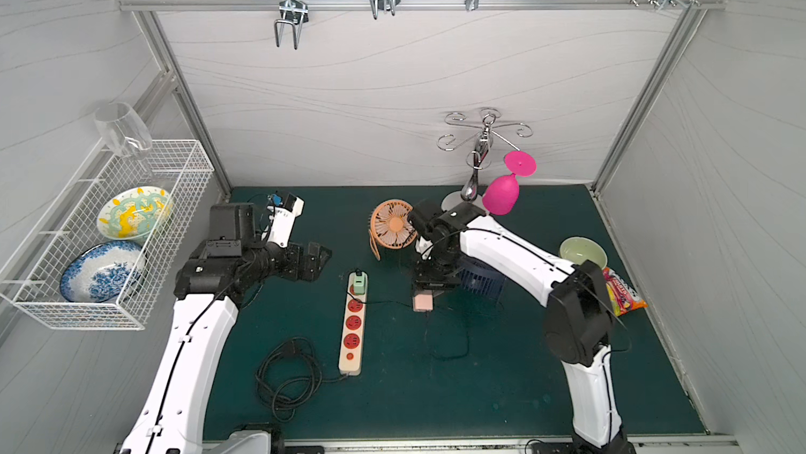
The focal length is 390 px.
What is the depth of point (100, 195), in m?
0.702
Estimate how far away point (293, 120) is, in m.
1.078
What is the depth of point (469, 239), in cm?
64.6
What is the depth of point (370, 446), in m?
0.784
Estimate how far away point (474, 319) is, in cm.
95.6
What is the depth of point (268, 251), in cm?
63.5
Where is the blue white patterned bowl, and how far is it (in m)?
(104, 271), 0.644 m
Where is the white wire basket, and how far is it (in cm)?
(105, 253), 64.2 cm
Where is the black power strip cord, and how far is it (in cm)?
(302, 376), 84.0 cm
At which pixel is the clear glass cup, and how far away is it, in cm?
(116, 121), 64.7 cm
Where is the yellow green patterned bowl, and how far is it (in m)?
(136, 214), 0.724 m
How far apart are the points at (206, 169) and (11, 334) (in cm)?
39.6
